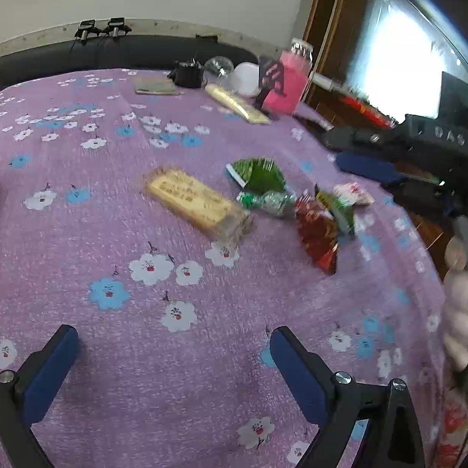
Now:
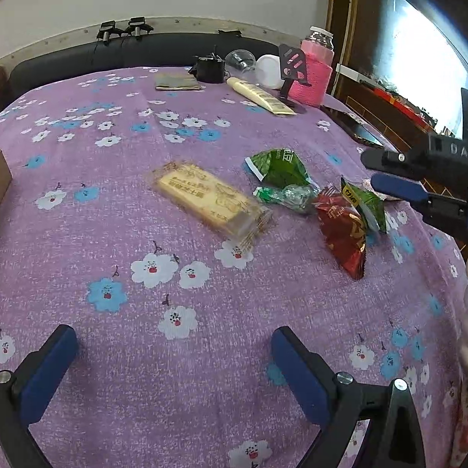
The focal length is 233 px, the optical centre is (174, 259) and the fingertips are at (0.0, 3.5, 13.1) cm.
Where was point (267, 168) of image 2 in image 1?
[249, 176]
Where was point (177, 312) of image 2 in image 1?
[177, 306]
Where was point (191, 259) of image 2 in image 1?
[185, 258]
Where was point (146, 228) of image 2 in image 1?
[140, 229]
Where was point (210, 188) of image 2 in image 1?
[197, 193]
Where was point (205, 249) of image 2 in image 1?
[196, 249]
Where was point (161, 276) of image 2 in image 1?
[159, 274]
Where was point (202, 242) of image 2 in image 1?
[193, 243]
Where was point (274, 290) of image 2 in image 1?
[259, 284]
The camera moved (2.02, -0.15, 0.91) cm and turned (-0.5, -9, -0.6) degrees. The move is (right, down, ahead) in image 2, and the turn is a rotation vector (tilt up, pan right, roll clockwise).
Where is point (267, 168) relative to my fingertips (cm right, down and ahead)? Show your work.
Same point in image 1: (249, 176)
Lens distortion: too large to triangulate
Depth by eye ≈ 16.1 cm
Right of the camera ≈ 7.2 cm
Down from the camera ≈ -7.1 cm
Offset = (right, down, depth) - fingertips = (7.2, -7.1, 16.1) - (0.0, 3.5, 13.1) = (7.2, -10.6, 3.0) cm
Between the fingers? no
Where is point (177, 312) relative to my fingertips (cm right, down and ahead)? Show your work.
Same point in image 1: (177, 306)
Lens distortion: small
With the camera's turn undone = (177, 306) rotated by (0.5, 9, 0.6) degrees = (213, 305)
Disparity in x = 213 - 177 = 36 px
Pixels from centre = 213 - 174 = 39 px
Depth = (focal length * move right - pixels from centre * move ahead) / disparity = (233 * 2.02 - 39 * 0.91) / 36 = (470.66 - 35.49) / 36 = 435.17 / 36 = 12.1 cm
Right of the camera = (x - centre x) * depth / focal length = (177 - 174) * 12.1 / 233 = 0.2 cm
Down from the camera = (y - centre y) * depth / focal length = (312 - 259) * 12.1 / 233 = 2.8 cm
Offset = (right, down, depth) - fingertips = (0.2, 2.8, 12.1) - (0.0, 3.5, 13.1) = (0.2, -0.7, -1.0) cm
Between the fingers? yes
